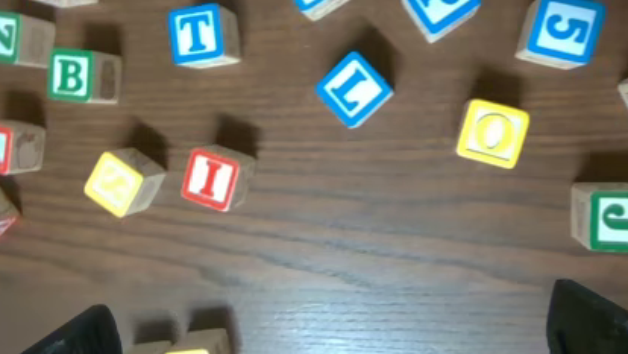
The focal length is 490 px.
nearer item, the spot at x=430, y=149 vs the spot at x=14, y=319: the spot at x=430, y=149
depth at the spot at x=147, y=319: 0.335 metres
the spot at x=469, y=327 camera depth: 0.293 metres
